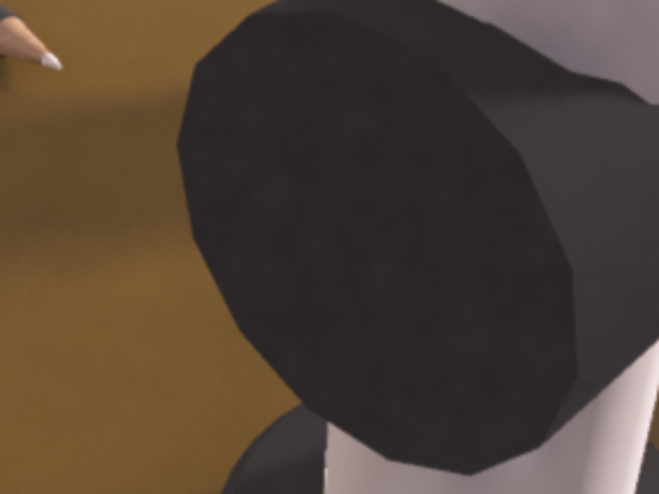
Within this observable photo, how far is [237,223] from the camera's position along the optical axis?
1.103 feet

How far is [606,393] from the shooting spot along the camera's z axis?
0.348m

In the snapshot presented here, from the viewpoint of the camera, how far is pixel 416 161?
0.964ft

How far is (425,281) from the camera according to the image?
30.7cm

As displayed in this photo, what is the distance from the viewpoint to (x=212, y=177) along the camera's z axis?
33.5 centimetres

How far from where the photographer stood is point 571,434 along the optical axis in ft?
1.150

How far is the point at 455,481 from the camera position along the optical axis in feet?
1.175
